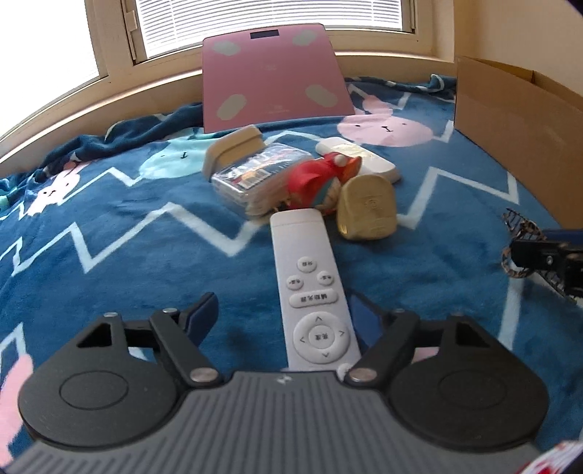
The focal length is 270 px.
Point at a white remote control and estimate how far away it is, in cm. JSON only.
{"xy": [320, 340], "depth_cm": 12.7}
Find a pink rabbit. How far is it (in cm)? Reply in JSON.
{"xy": [63, 183], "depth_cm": 39.5}
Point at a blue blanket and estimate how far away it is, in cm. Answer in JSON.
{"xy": [118, 224], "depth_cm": 26.0}
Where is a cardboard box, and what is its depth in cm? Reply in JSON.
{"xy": [496, 109], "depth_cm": 25.2}
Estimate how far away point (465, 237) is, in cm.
19.3
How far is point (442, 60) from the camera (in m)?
0.471
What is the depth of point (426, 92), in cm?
46.0
